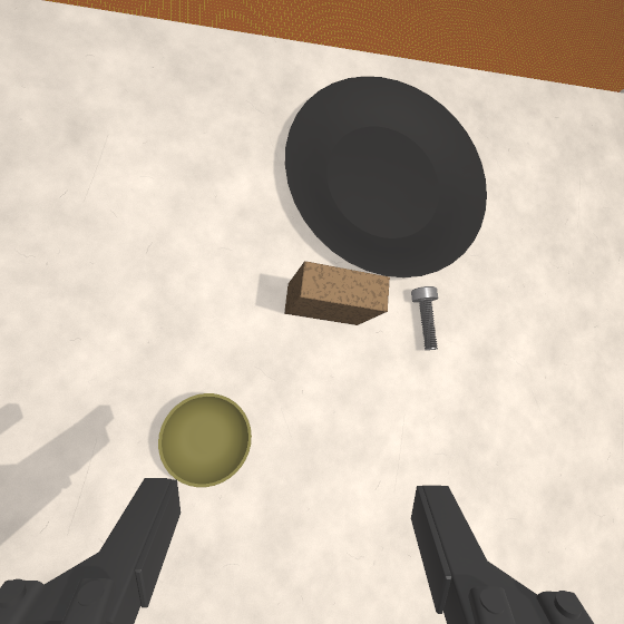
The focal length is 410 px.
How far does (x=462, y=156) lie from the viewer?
538 millimetres

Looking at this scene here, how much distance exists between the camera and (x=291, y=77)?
518 mm

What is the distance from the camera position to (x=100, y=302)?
0.41 meters

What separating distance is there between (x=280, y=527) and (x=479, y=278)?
38.2 cm

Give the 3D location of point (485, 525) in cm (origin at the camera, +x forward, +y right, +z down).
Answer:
(46.7, 19.9, 24.5)

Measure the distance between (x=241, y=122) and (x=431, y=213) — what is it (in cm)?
26.3

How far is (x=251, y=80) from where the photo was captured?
0.50 metres

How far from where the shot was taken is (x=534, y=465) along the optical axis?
497 millimetres

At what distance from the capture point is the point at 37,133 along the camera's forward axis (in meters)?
0.43

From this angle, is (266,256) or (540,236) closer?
(266,256)

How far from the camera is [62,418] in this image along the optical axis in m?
0.39

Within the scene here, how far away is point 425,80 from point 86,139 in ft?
1.46

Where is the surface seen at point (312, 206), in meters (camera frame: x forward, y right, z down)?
(0.472, 0.001, -0.122)

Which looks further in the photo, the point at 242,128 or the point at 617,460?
the point at 617,460

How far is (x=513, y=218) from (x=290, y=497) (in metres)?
0.46

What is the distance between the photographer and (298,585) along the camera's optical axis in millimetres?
407

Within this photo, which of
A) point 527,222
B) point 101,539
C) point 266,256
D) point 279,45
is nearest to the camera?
point 101,539
